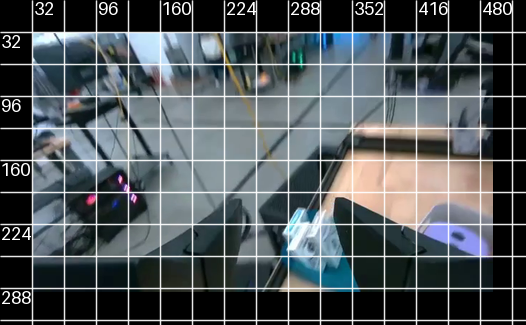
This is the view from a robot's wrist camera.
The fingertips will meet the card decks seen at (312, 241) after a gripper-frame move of 8 cm right, 23 cm down and 26 cm forward.
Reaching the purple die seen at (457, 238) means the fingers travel 29 cm right, 18 cm down and 20 cm forward.
